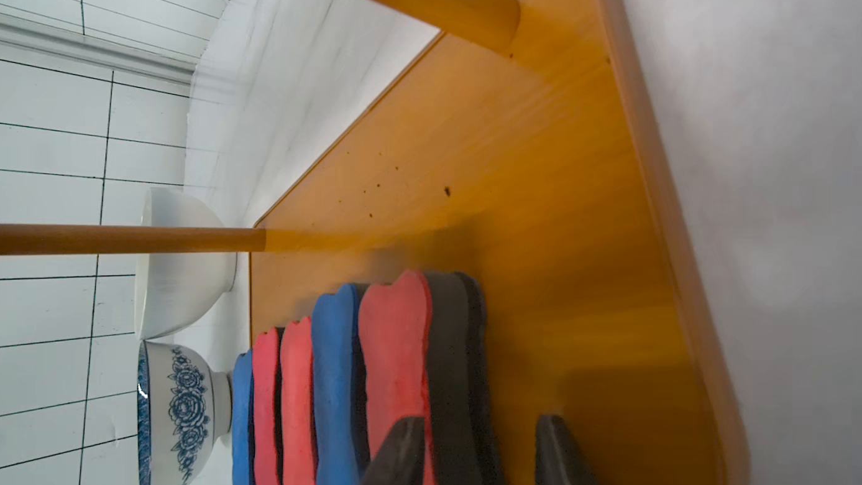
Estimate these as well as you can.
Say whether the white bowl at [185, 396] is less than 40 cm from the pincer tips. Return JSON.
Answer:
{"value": true}
